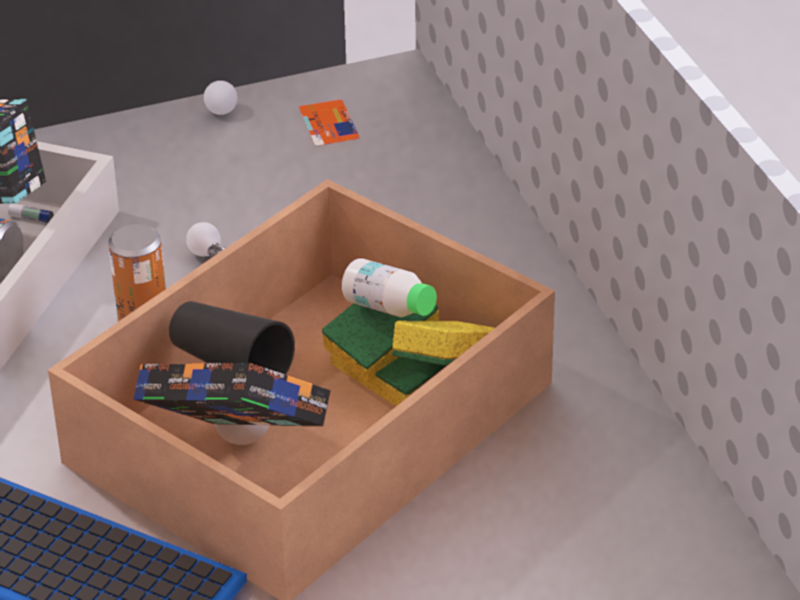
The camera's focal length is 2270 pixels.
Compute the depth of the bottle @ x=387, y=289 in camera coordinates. ~2.24 m
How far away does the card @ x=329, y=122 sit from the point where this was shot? ~2.68 m
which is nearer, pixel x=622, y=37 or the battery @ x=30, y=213 Pixel x=622, y=37
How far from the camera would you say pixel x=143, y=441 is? ~2.10 m
